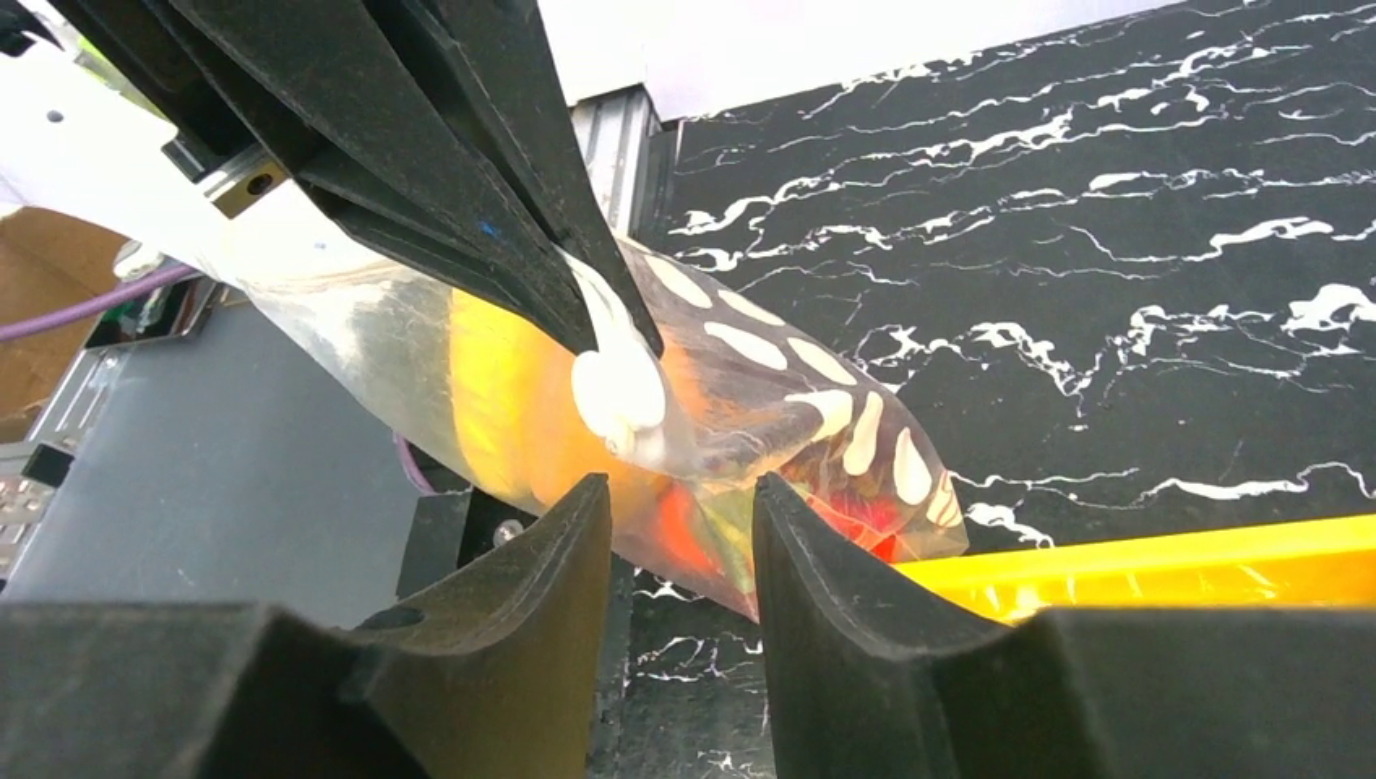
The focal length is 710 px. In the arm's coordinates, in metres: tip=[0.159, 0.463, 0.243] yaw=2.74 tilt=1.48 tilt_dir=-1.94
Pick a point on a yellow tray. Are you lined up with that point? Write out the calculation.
Yellow tray: at (1297, 563)
Where the gripper would land if it went straight down: (812, 693)
Error right in the image ≈ 0.183 m
Error up in the image ≈ 0.018 m
Image right, in the arm's axes = (cos(yaw), sin(yaw)) = (cos(2.74), sin(2.74)) = (-0.920, 0.391)
Image up, in the arm's axes = (-sin(yaw), cos(yaw)) = (-0.391, -0.920)
Move = error right × image right + error up × image up = 0.183 × (-0.920, 0.391) + 0.018 × (-0.391, -0.920) = (-0.175, 0.055) m
New position = tip + move = (0.159, 0.463) + (-0.175, 0.055) = (-0.016, 0.518) m
Length of the move = √((-0.175)² + 0.055²) = 0.183 m
Lined up (within 0.02 m)? 0.183 ≥ 0.02, so no
